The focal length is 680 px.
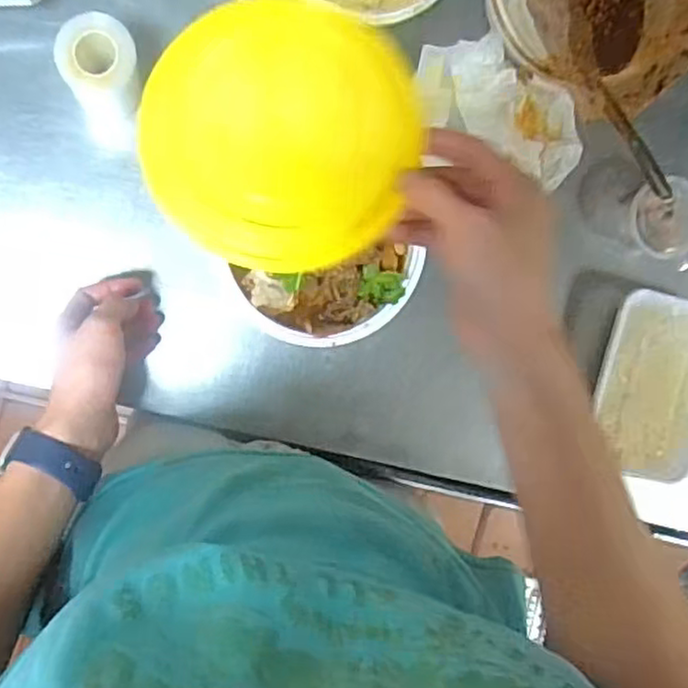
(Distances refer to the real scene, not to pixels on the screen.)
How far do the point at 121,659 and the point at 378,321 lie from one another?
362 mm

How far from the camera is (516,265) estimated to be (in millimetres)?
362

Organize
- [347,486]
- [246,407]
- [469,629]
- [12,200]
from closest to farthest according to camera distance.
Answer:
[469,629]
[347,486]
[12,200]
[246,407]

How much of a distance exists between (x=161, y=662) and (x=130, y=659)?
0.48 inches

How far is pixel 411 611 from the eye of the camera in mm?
308

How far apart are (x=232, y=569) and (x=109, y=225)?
37.6 centimetres

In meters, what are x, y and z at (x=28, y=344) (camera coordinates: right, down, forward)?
(-0.272, 0.000, 0.559)

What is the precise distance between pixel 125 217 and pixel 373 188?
0.263m

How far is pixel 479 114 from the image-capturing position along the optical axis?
601 mm

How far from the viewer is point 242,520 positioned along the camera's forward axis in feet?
1.254

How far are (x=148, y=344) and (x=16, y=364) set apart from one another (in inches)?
4.70

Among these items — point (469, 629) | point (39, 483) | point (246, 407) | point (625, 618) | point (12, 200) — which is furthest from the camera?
point (246, 407)

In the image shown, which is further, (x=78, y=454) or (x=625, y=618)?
(x=78, y=454)

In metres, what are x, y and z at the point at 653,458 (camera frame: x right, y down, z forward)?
(0.288, 0.108, 0.661)

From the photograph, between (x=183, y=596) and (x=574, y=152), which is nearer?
(x=183, y=596)

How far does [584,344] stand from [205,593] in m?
0.515

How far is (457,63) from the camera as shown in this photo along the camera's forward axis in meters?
0.594

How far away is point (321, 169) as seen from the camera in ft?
1.325

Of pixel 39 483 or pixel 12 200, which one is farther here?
pixel 12 200

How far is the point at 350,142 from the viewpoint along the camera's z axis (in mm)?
403

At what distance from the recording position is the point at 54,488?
40.1 cm

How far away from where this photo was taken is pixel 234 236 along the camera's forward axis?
0.403m

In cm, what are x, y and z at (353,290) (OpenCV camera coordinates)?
(0.6, -4.3, 54.9)
